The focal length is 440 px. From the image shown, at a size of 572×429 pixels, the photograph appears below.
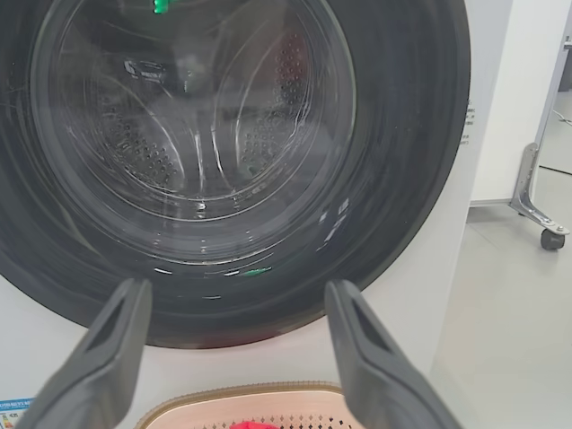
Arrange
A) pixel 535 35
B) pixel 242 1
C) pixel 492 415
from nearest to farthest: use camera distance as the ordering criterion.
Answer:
pixel 242 1, pixel 492 415, pixel 535 35

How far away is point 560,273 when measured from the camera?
1.024 meters

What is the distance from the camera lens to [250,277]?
0.435 m

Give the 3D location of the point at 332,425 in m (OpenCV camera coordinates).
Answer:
(0.056, 0.252, 0.509)

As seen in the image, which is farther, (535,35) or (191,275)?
(535,35)

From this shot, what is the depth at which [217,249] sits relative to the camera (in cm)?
45.3

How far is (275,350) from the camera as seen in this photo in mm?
511

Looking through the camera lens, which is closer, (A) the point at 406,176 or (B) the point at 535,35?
(A) the point at 406,176

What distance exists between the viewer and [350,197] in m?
0.426

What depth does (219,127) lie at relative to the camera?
43.5 cm

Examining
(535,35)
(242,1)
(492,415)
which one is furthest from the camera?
(535,35)

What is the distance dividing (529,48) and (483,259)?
0.483 m

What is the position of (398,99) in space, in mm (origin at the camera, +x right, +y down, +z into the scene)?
(95, -98, 393)

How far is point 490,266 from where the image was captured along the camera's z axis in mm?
1048

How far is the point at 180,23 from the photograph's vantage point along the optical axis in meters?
0.385

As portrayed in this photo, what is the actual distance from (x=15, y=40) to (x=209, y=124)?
177 mm

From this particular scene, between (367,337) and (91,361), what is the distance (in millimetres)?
51

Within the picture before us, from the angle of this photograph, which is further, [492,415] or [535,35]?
[535,35]

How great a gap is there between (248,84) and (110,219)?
0.188m

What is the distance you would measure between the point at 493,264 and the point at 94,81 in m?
0.962

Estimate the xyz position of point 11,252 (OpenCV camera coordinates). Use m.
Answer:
(-0.247, 0.034, 0.372)

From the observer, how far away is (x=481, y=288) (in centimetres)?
96.2

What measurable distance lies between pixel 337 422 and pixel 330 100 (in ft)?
1.183
